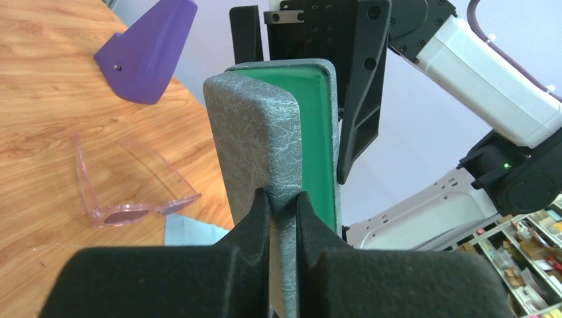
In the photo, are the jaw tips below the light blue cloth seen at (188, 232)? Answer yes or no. No.
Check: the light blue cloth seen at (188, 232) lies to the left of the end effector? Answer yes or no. yes
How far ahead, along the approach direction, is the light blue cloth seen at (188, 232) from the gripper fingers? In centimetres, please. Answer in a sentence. To be level with the light blue cloth seen at (188, 232), the gripper must still advance 10.7 cm.
